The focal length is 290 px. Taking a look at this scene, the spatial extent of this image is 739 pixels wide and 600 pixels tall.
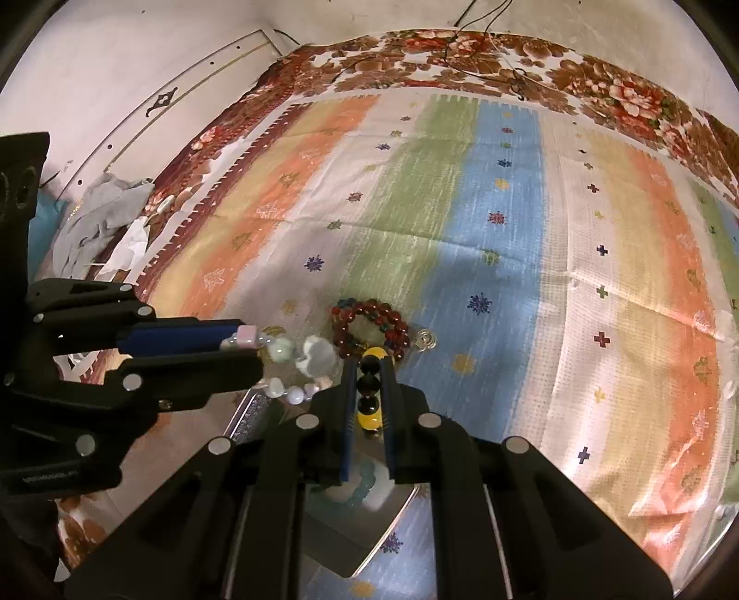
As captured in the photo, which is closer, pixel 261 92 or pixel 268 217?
pixel 268 217

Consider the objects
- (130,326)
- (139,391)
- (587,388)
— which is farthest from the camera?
(587,388)

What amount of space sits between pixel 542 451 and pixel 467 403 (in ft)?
0.272

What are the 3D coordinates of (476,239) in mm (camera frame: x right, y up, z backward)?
(119, 67, -295)

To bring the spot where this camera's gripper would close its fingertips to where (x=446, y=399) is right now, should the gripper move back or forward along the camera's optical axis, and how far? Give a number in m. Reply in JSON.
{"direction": "forward", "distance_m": 0.098}

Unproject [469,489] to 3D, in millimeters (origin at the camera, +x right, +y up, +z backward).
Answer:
(23, -44, -52)

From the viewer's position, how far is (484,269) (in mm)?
277

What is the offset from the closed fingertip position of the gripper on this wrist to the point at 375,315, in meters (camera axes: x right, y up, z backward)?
(0.005, 0.020, -0.152)

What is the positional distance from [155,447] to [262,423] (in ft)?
0.664

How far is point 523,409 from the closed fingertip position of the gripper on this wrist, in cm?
16.1

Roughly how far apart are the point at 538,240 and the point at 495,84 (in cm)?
50.4

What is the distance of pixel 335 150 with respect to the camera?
43.7 centimetres

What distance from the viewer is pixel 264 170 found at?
467mm

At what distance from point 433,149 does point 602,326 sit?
0.340 m

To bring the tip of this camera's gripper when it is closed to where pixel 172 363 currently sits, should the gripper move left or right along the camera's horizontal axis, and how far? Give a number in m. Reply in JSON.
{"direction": "left", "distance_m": 0.066}

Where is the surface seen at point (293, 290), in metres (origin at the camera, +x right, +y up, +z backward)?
(-0.086, 0.010, -0.317)

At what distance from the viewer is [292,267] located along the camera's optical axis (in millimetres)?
333

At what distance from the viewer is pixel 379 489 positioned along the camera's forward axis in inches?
7.80

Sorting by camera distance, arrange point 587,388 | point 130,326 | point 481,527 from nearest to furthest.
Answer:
point 481,527
point 130,326
point 587,388

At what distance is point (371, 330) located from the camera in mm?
277

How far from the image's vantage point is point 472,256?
0.938 ft

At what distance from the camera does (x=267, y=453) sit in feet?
0.209

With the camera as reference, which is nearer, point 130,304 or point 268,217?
point 130,304

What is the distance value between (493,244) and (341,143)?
1.063 feet

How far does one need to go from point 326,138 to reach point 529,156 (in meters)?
0.358

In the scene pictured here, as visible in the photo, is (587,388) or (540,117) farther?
(540,117)

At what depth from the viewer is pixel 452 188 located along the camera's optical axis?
33.8 cm
